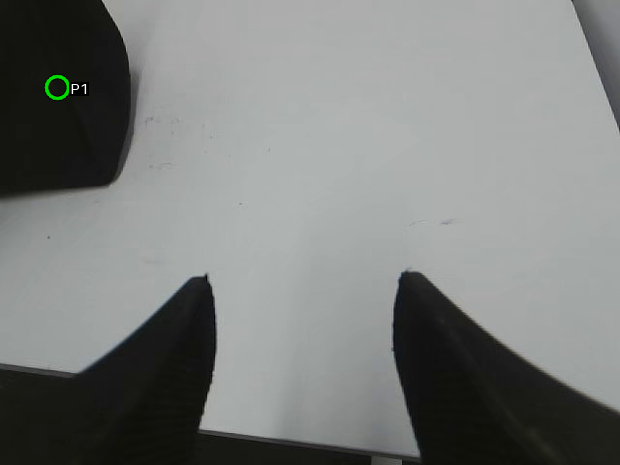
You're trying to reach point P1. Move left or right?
From the hand's current position, point P1 is to the left.
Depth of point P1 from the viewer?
The camera is separated from point P1 by 34cm.
